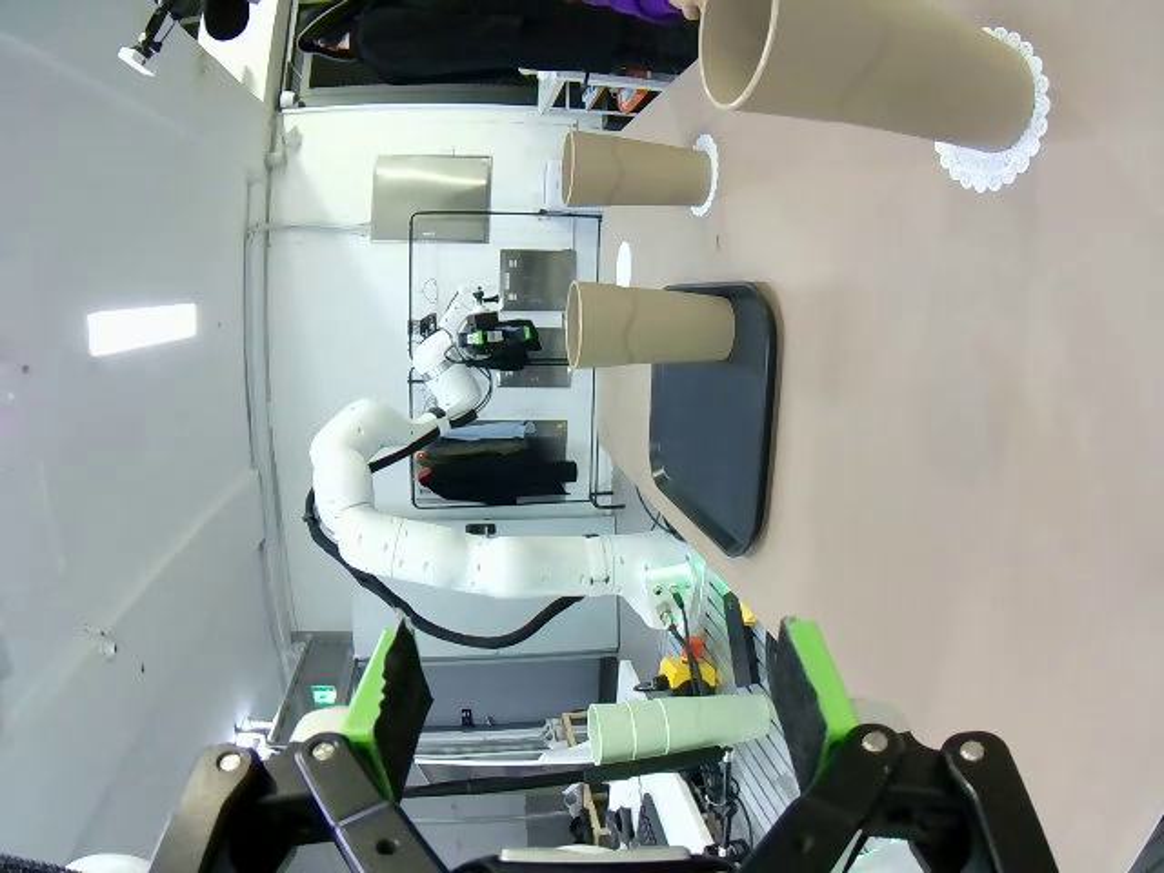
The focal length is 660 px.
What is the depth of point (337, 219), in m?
3.94
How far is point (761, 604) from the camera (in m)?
0.59
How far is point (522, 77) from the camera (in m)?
4.01
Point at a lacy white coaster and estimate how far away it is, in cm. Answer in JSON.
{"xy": [984, 171], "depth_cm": 28.6}
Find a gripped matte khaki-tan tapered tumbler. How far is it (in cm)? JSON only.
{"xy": [886, 64], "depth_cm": 21.7}
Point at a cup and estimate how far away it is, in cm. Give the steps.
Location: (615, 326)
Endpoints: (650, 290), (650, 362)
Size in the image = 362 - 290 = 72 px
Real size: about 7.0 cm
Distance from the camera = focal length * real size / size in the image = 660 * 7.0 / 72 = 64.2 cm
